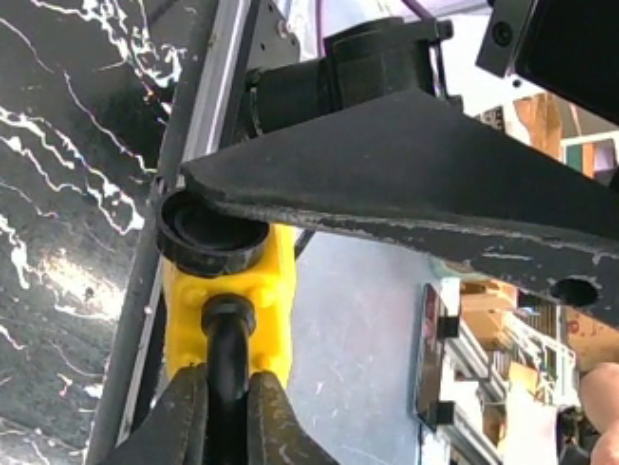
point (x=338, y=8) vs point (x=185, y=74) nearer ... Point (x=185, y=74).
point (x=86, y=18) vs point (x=376, y=312) nearer ... Point (x=86, y=18).
point (x=274, y=241) vs point (x=412, y=122) nearer ... Point (x=274, y=241).
